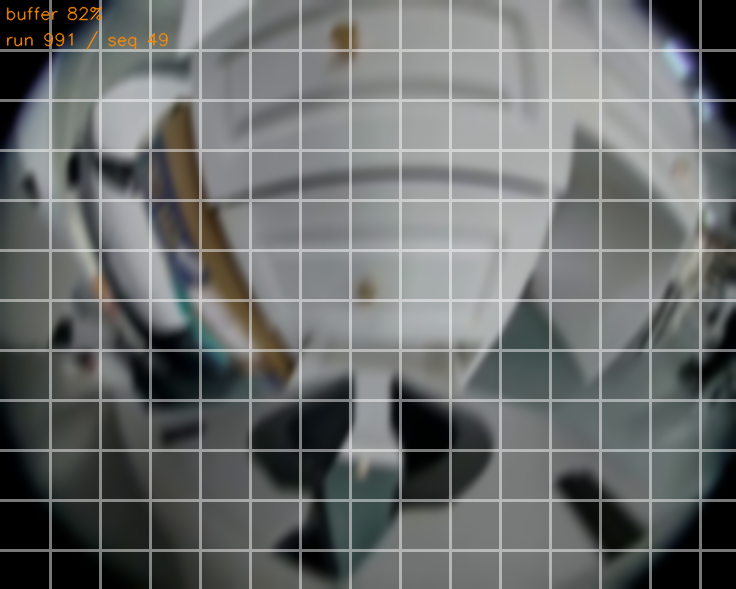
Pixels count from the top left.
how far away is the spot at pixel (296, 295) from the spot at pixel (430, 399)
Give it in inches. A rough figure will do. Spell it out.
Eight inches.
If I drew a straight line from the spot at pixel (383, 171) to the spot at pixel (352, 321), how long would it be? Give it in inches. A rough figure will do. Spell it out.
Seven inches.
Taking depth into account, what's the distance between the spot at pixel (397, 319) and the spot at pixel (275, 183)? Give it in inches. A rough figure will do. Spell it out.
Eight inches.
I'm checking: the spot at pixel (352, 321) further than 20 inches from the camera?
No.
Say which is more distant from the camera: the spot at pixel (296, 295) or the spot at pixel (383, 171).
The spot at pixel (296, 295).
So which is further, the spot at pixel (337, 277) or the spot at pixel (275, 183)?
The spot at pixel (337, 277).
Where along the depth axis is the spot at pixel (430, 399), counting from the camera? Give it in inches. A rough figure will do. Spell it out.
Three inches.
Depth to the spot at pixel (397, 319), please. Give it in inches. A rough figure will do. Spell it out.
Nine inches.
